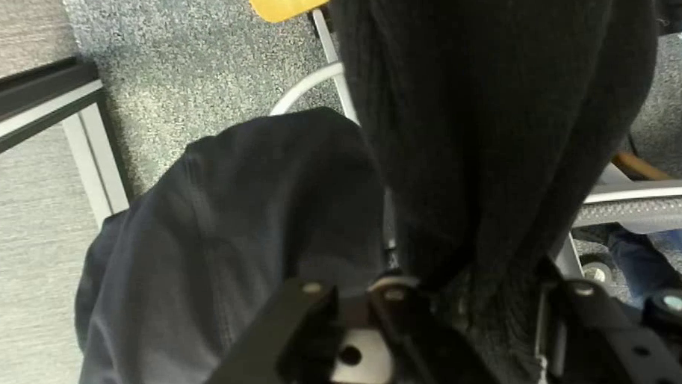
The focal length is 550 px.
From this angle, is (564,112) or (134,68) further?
(134,68)

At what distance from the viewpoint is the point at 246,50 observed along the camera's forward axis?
1.35 metres

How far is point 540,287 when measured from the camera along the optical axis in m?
0.13

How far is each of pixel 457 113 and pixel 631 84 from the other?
44mm

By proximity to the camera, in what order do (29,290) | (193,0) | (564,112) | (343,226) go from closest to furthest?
(564,112) < (343,226) < (193,0) < (29,290)

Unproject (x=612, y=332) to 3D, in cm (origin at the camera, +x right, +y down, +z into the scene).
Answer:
(5.2, 2.7, 10.0)

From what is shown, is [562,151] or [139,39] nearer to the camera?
[562,151]

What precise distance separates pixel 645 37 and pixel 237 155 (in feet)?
0.63

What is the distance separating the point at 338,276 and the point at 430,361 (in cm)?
16.7

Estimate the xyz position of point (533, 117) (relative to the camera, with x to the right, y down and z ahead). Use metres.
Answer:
(0.044, -0.017, 0.122)

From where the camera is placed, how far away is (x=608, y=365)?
0.09m

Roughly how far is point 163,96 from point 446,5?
1.36m

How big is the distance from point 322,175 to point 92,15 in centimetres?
125.4

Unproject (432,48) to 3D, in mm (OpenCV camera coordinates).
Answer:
(21, -32, 122)

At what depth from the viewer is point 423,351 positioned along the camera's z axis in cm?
10.0

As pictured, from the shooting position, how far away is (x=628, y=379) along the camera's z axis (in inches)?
3.39

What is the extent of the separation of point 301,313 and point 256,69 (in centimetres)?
131.0

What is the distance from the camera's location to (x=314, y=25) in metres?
1.32

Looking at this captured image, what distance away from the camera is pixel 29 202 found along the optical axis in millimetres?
1452

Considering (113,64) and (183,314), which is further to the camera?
(113,64)

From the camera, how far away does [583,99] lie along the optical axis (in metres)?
0.13

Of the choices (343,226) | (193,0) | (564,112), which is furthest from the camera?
(193,0)

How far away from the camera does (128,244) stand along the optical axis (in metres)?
0.28
